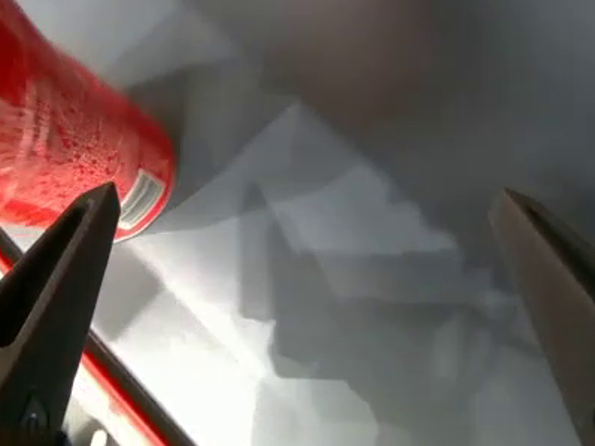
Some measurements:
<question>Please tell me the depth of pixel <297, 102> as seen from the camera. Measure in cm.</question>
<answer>About 24.7 cm</answer>
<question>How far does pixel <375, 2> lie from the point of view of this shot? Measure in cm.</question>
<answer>About 25.5 cm</answer>
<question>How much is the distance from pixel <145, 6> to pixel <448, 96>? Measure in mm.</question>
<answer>About 169 mm</answer>
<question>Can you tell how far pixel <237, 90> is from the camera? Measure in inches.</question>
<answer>About 9.8 in</answer>
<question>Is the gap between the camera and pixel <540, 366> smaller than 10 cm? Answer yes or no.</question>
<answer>No</answer>
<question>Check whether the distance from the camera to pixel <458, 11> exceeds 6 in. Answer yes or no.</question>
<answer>Yes</answer>
